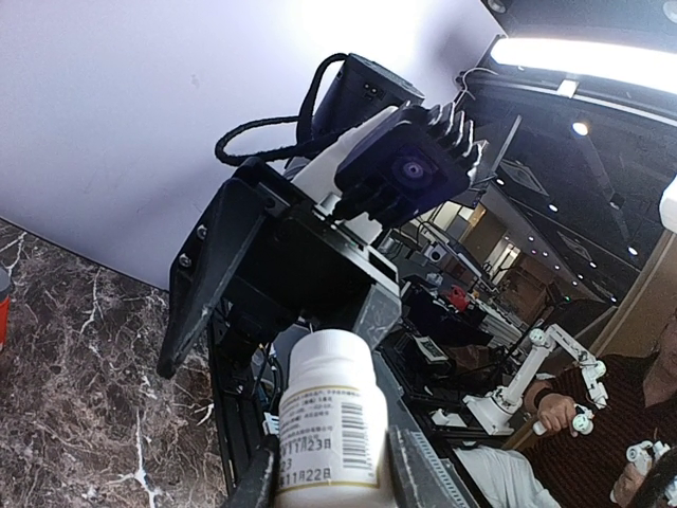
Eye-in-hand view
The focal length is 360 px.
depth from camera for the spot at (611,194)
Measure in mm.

It's roughly 3376 mm from the lens.

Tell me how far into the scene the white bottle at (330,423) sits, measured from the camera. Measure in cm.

It's 8.3 cm away.

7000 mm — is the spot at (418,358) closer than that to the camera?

Yes

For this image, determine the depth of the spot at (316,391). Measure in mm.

Estimated at 94 mm.

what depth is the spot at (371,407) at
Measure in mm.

I'd estimate 91 mm.

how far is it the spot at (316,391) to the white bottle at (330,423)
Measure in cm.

approx 1.2 cm

